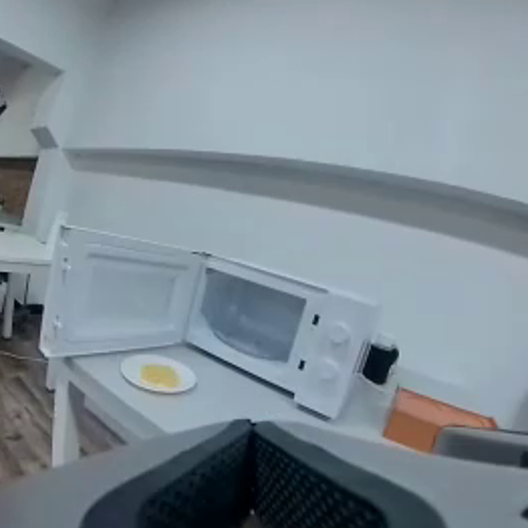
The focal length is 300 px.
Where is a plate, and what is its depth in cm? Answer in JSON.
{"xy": [158, 373], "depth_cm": 59.0}
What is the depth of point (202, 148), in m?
1.542
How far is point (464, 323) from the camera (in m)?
1.082
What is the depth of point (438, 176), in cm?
103.0
